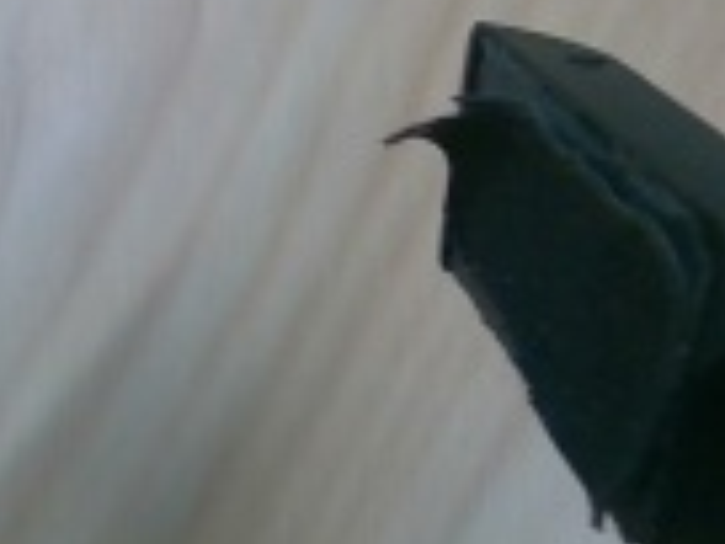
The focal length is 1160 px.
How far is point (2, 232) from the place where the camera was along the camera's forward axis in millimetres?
140

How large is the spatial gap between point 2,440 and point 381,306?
1.91 inches

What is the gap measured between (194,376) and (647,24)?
8.1cm

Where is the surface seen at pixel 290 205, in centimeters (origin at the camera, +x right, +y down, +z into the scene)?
(-0.9, -0.8, 15.0)

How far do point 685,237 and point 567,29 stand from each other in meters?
0.093

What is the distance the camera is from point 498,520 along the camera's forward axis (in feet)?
0.471

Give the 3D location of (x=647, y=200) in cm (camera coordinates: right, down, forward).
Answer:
(1.8, -0.5, 8.4)

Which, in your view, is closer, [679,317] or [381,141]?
[679,317]

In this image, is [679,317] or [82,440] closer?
[679,317]

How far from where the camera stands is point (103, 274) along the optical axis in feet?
0.464

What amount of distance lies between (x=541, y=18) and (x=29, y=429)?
9.0 cm

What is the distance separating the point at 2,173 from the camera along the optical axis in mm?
143

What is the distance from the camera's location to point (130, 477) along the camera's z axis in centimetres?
13.5

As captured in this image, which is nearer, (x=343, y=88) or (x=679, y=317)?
(x=679, y=317)

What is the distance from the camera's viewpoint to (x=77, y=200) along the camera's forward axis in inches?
5.67

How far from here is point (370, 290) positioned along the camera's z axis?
14.8cm

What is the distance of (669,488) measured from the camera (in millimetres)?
87

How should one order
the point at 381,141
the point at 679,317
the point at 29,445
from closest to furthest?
the point at 679,317
the point at 29,445
the point at 381,141

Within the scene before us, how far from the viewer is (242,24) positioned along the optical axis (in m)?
0.158

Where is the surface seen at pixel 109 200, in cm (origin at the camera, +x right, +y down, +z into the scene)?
(-3.2, -0.9, 14.5)

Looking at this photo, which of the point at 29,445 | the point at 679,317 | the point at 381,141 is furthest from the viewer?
the point at 381,141

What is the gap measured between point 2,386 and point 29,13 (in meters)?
0.053
